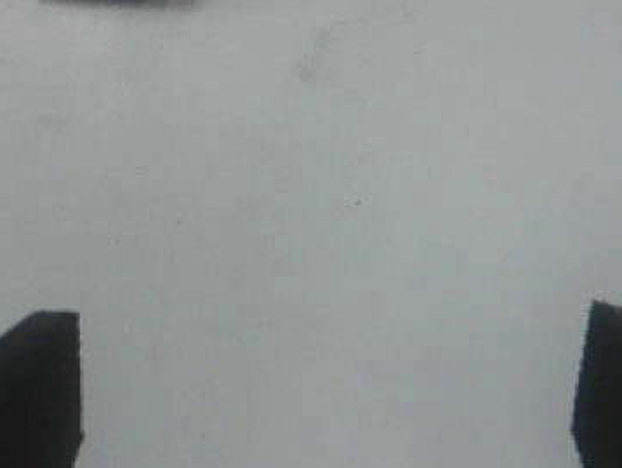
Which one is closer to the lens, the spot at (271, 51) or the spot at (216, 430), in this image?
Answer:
The spot at (216, 430)
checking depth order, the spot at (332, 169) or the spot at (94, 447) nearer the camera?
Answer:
The spot at (94, 447)
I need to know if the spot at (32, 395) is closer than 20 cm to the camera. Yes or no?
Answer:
Yes
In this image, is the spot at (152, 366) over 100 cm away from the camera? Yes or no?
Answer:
No
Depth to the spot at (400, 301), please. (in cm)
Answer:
41.4 cm
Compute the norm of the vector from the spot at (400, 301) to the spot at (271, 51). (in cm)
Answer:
18.2 cm
